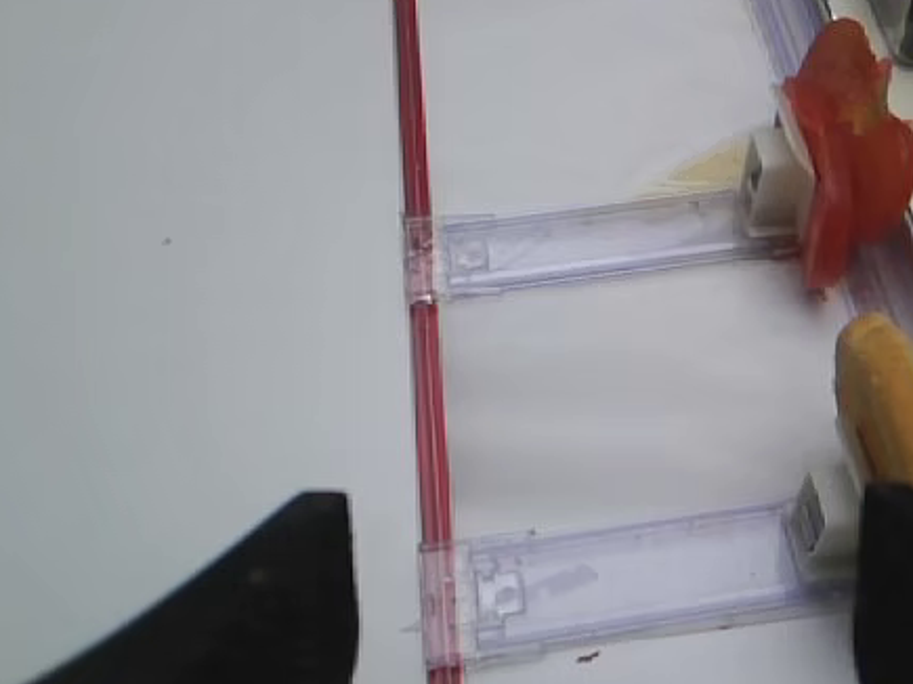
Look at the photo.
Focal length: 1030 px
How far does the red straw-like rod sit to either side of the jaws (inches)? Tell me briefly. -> Estimate: 2.4 inches to the left.
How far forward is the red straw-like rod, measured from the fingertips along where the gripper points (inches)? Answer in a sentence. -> That'd be 9.4 inches.
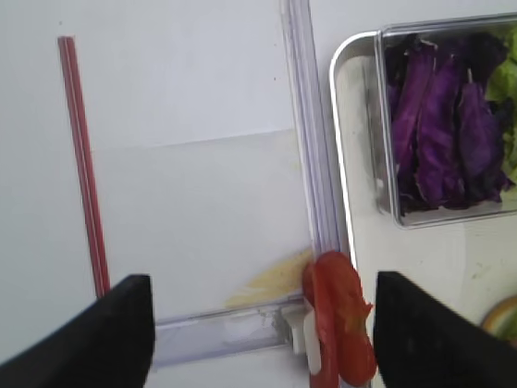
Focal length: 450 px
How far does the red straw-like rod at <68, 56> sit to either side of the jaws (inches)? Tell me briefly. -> Estimate: 5.3 inches to the left.
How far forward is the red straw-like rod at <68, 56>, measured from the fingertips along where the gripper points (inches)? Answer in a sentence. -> That'd be 9.4 inches.
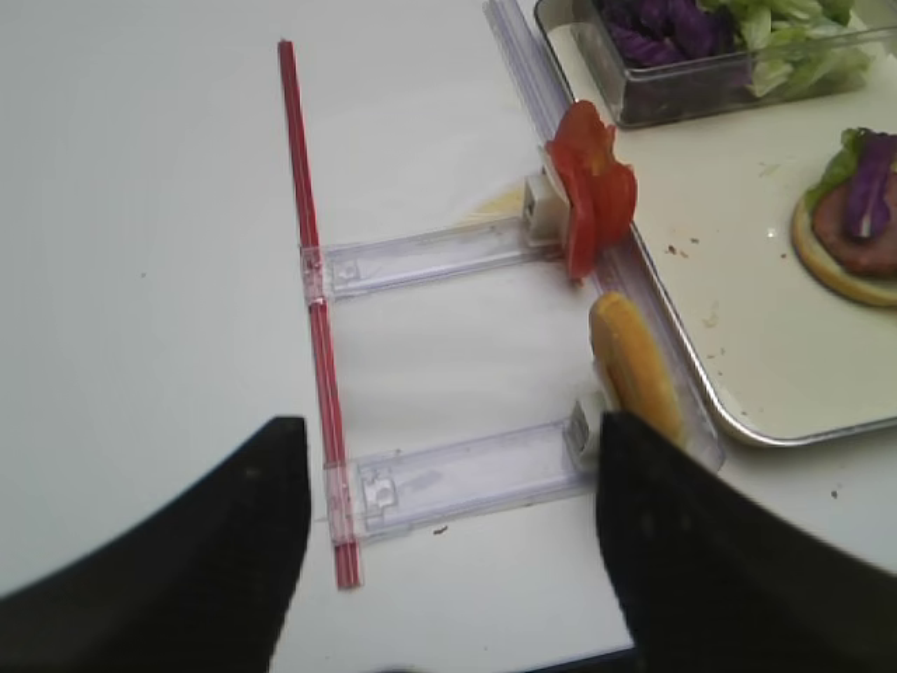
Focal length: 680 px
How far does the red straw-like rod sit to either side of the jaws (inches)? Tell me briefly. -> Estimate: 2.9 inches to the left.
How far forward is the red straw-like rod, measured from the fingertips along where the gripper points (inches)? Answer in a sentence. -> That'd be 10.1 inches.
